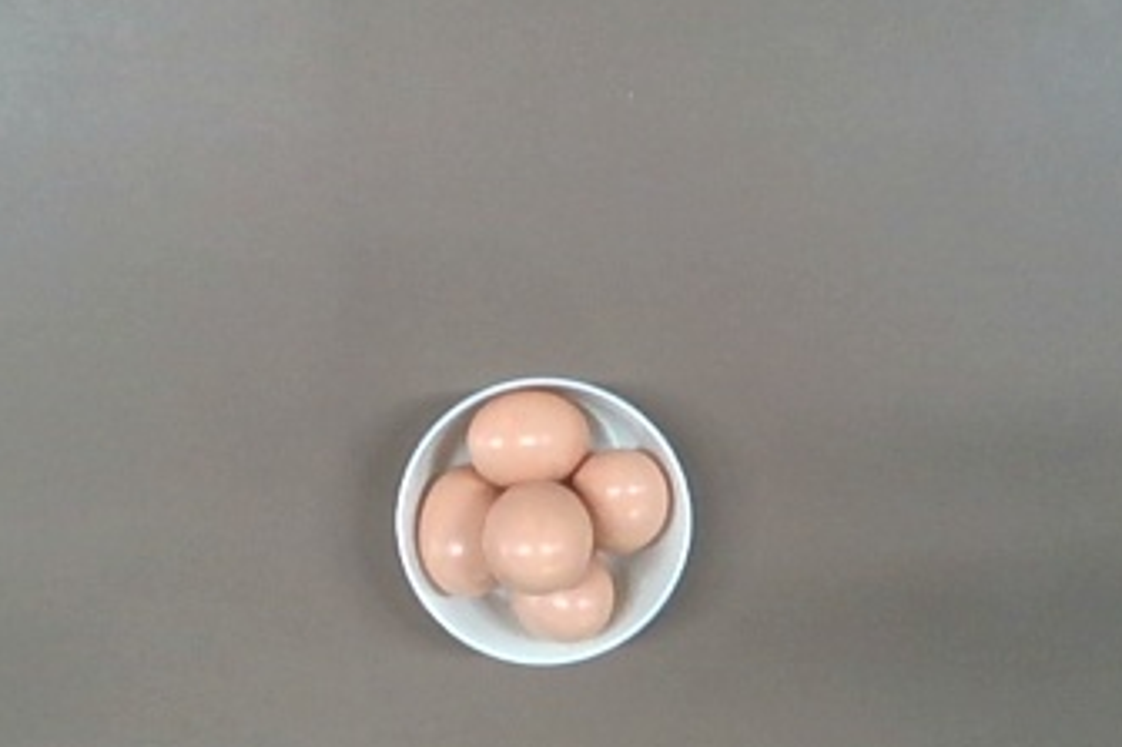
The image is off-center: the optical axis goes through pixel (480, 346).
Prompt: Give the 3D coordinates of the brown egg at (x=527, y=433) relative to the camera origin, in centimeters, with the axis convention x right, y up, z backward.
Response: (1.9, -3.4, -51.8)

